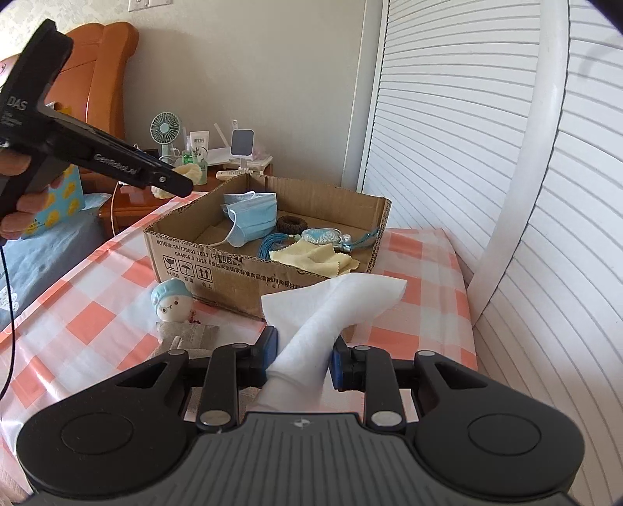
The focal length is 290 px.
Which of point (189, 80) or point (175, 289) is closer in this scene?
point (175, 289)

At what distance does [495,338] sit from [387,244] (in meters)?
0.224

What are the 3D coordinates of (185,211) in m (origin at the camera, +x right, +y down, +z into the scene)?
(-0.156, -0.073, 0.359)

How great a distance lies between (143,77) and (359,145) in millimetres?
846

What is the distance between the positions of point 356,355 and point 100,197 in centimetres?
94.3

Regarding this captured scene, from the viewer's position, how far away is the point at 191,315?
286 mm

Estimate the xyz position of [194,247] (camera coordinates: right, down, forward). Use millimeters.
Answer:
(-109, -19, 276)

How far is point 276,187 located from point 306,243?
6.11 inches

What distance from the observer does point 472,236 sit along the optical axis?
43.4cm

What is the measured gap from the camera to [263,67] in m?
0.813

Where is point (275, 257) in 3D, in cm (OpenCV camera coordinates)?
(-3.4, -1.0, 35.7)

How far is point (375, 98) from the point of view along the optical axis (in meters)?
0.845

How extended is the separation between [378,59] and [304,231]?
776 millimetres

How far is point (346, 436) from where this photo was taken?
0.183 feet

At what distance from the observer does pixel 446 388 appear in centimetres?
7.1

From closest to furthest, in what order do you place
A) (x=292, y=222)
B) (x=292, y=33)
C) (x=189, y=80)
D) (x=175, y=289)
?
(x=175, y=289), (x=292, y=222), (x=292, y=33), (x=189, y=80)

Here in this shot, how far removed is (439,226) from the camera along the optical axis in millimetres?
545

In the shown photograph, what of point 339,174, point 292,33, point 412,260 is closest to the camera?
point 412,260

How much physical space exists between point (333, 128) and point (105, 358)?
98.8cm

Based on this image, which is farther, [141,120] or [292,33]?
[141,120]

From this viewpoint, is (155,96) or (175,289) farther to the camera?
(155,96)

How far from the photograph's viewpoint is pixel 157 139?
2.447 feet

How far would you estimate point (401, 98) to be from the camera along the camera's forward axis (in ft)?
2.205
